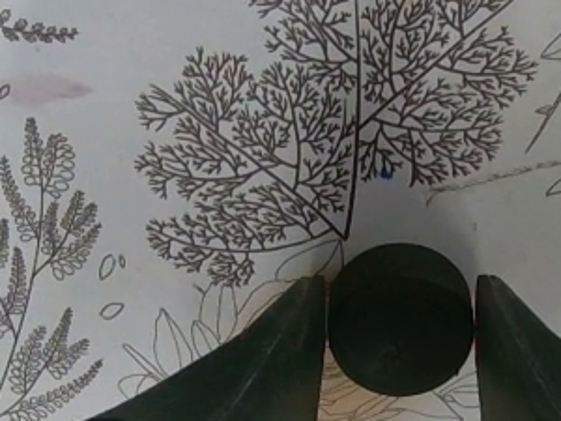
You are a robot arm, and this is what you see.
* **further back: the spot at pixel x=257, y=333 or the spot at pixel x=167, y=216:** The spot at pixel x=167, y=216.
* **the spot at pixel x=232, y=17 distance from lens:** 136 millimeters.
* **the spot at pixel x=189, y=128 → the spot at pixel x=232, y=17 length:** 23 millimeters.
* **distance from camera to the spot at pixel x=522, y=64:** 132 millimeters.
